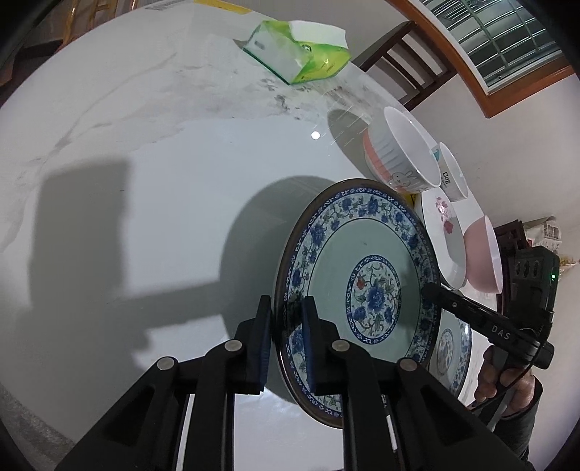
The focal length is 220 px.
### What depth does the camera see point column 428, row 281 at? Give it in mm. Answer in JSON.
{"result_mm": 204}

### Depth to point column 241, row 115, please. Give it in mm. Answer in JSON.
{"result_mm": 184}

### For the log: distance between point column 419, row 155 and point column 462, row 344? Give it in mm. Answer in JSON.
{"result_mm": 326}

